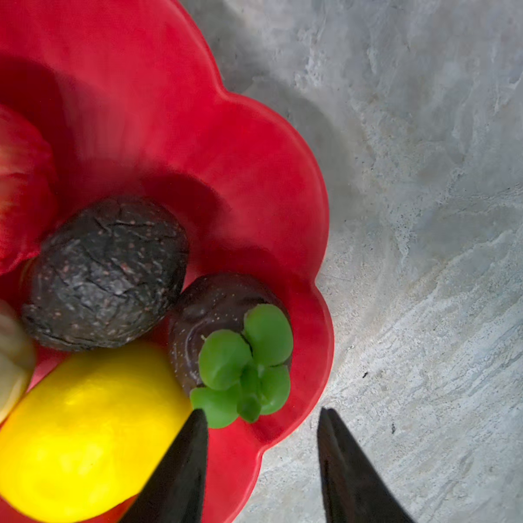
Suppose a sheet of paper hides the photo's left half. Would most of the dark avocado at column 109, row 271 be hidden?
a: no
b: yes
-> b: yes
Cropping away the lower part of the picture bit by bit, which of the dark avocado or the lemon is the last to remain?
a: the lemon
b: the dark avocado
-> b: the dark avocado
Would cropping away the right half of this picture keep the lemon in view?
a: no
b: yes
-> b: yes
